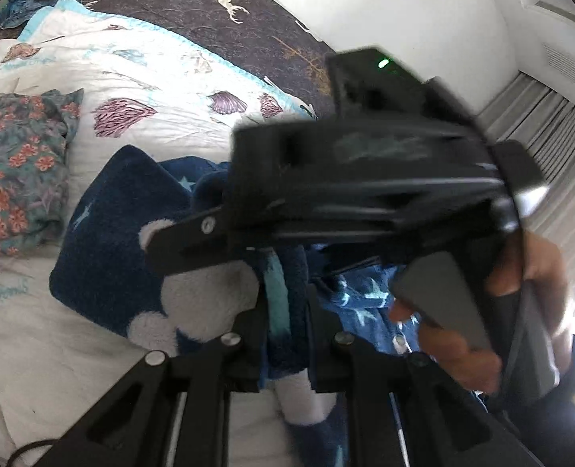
In the real scene, the surface at (135, 50) and the surface at (352, 351) are separated by 67.6 centimeters, point to point.
Relative to the camera, the surface at (352, 351) sits at a depth of 7.0 centimeters.
Between the surface at (245, 326) and the surface at (120, 102), the one that lies farther from the camera is the surface at (120, 102).
